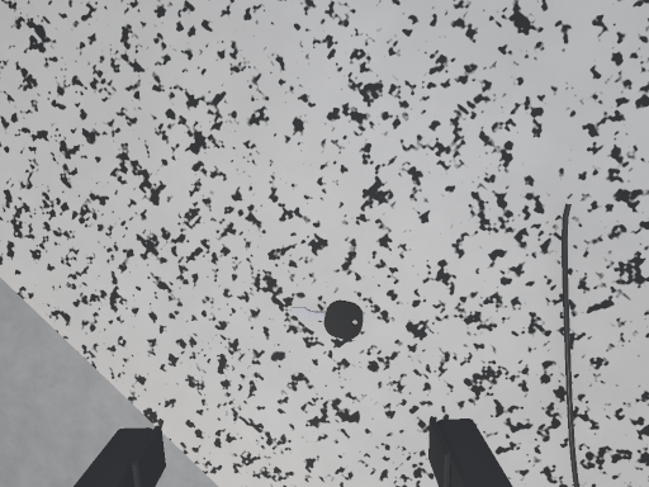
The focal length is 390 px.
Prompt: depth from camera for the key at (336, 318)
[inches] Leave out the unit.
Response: 11.0

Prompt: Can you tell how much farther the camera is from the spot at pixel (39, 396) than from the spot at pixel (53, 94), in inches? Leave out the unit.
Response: 34.1

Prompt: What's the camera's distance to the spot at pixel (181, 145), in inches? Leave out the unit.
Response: 11.1

